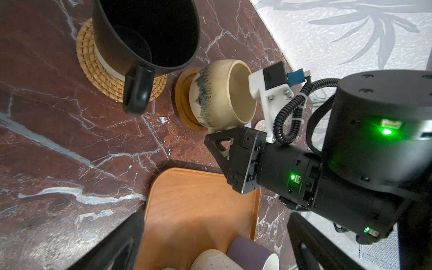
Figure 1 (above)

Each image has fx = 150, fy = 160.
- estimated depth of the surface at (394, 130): 8.1 cm
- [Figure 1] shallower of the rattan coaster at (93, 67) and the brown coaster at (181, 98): the rattan coaster
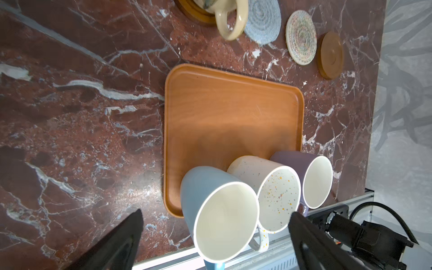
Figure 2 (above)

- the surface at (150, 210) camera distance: 22.8 cm
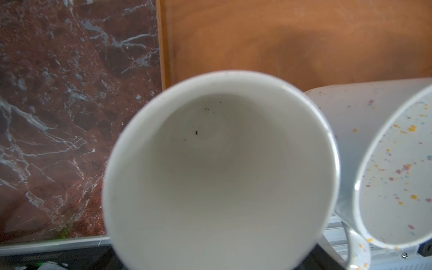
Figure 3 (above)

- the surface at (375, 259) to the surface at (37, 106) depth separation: 10.4 cm
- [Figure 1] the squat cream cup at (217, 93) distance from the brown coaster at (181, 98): 8.0 cm
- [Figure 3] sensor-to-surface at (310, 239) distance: 6.1 cm
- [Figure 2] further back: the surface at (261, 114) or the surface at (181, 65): the surface at (261, 114)
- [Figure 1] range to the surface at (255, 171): 17.4 cm
